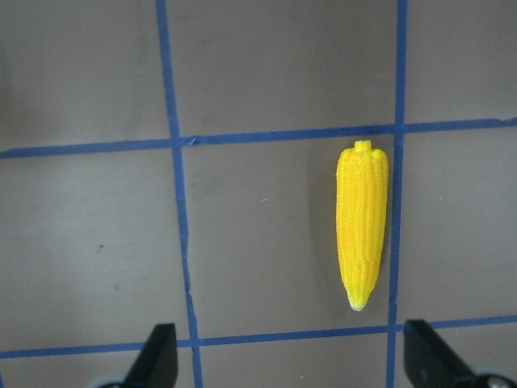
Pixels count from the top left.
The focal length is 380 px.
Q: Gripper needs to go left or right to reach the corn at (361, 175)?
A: right
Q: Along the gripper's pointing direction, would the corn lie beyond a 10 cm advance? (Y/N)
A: Y.
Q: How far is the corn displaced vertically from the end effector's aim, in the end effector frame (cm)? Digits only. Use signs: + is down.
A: -5.5
